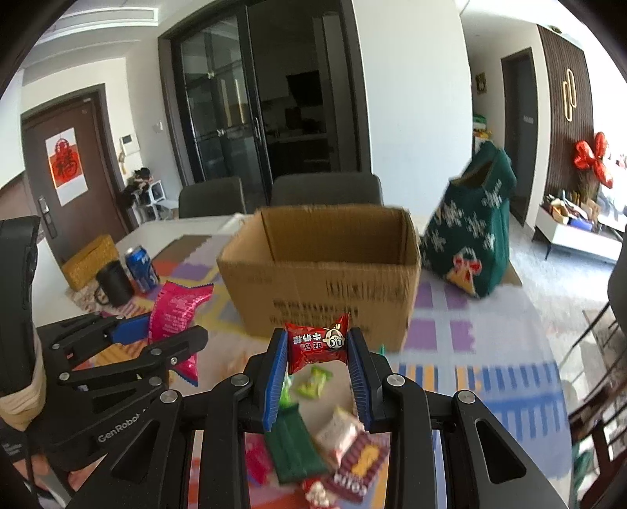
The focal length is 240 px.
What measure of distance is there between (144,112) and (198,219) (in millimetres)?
1687

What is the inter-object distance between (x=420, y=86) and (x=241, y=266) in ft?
4.33

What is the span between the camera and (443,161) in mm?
1123

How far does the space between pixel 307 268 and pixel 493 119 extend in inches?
151.88

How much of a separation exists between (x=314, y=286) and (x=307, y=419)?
0.16m

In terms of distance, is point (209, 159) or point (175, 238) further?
point (209, 159)

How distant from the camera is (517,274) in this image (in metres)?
0.38

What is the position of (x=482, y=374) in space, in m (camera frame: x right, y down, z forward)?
(0.221, 0.139, 0.244)

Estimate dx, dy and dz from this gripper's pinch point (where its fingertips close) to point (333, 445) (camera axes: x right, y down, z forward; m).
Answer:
(0.015, 0.138, 0.064)

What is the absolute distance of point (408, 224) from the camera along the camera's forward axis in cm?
29.9

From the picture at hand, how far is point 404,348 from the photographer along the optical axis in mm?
307

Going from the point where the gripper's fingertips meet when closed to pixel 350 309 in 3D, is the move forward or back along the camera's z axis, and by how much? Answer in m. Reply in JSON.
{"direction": "forward", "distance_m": 0.133}

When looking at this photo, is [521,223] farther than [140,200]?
Yes

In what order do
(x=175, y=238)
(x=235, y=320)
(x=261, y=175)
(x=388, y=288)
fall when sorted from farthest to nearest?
(x=261, y=175) → (x=175, y=238) → (x=235, y=320) → (x=388, y=288)

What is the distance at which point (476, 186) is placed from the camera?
1.009 feet

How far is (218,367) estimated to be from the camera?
0.31 m

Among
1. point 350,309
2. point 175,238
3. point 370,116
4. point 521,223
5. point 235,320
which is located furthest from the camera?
point 521,223

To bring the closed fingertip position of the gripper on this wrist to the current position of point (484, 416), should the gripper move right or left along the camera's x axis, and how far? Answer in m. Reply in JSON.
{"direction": "right", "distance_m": 0.053}

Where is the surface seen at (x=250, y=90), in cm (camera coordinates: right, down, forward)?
(-44.7, -120.0, 124.6)

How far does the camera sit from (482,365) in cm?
25.5

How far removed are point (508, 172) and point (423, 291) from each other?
0.838 ft

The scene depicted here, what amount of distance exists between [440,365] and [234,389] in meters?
0.29

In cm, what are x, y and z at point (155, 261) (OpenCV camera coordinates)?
(-49.1, -2.4, 61.8)

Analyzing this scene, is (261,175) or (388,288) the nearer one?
(388,288)

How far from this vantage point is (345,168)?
5.025ft

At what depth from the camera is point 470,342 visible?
11.45 inches

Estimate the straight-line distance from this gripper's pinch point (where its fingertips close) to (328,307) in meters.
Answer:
0.14
